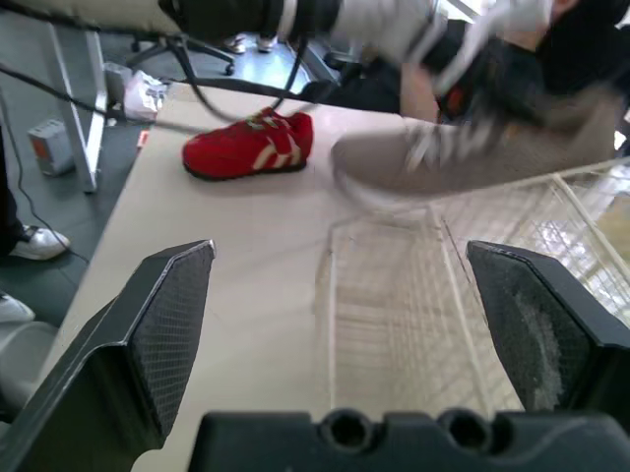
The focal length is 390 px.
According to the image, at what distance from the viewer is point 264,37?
31.0 centimetres

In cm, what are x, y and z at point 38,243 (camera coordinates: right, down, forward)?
(-77.4, 2.1, 105.9)

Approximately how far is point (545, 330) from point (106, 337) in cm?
7.5

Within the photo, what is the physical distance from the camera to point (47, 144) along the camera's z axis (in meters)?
1.197

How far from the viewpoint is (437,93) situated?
348 mm

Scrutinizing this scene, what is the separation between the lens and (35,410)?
0.053m

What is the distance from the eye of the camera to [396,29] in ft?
1.049

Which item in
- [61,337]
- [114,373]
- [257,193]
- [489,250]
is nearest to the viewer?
[114,373]

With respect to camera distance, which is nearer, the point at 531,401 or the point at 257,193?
the point at 531,401

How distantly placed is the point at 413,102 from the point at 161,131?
56.5cm

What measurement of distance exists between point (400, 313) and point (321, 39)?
0.841 feet

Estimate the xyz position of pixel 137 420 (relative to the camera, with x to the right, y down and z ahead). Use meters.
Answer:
(-0.031, 0.032, 0.066)

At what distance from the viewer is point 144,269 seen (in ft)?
0.250

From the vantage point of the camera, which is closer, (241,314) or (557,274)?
(557,274)

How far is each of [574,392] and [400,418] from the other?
0.106 feet

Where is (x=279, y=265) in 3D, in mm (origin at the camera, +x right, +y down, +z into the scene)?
(-38, 29, 389)

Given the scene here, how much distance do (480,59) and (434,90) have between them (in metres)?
0.044

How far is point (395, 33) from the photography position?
0.322 m

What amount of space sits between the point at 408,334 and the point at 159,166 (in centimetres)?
34.1

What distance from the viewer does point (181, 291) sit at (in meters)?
0.081

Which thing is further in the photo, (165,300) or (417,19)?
(417,19)

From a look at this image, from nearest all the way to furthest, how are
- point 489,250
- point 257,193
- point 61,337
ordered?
1. point 489,250
2. point 61,337
3. point 257,193

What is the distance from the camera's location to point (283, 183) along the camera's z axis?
1.571ft
